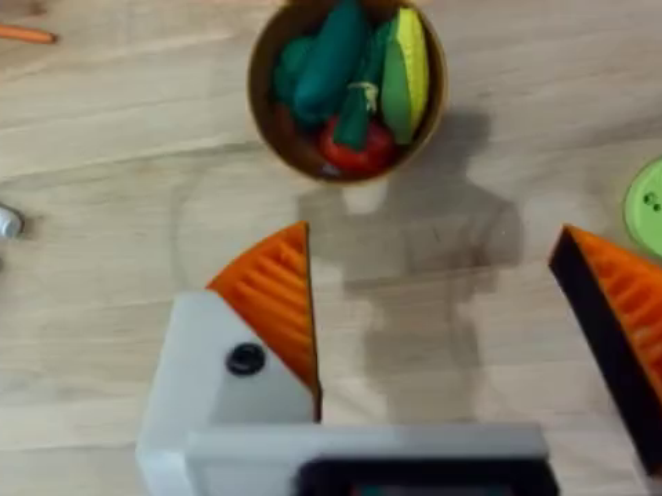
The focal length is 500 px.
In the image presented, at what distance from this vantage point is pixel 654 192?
426 millimetres

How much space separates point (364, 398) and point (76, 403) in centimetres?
27.4

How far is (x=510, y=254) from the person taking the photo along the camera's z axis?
45.0cm

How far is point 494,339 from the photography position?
17.55 inches

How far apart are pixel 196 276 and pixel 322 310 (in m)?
0.123

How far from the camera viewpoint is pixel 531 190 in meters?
0.453

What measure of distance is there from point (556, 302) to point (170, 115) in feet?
1.294

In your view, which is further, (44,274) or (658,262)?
(44,274)

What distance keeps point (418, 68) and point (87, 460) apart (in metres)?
0.452

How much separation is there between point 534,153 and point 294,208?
21.9 centimetres

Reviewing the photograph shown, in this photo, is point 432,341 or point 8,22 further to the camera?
point 8,22

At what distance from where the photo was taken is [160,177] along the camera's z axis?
0.478 meters

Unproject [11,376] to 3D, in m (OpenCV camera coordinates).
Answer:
(-0.310, 0.125, 0.473)

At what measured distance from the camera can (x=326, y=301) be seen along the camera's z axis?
0.458m

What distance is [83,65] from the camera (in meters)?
0.491

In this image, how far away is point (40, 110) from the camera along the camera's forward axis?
0.491 meters

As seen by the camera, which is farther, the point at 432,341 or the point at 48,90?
the point at 48,90

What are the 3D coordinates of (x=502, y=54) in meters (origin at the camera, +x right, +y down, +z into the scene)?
(0.154, -0.175, 0.462)

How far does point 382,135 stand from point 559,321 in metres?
0.225

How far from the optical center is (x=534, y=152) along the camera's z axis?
455 mm

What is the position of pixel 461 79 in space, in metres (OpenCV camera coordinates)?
(0.118, -0.153, 0.463)
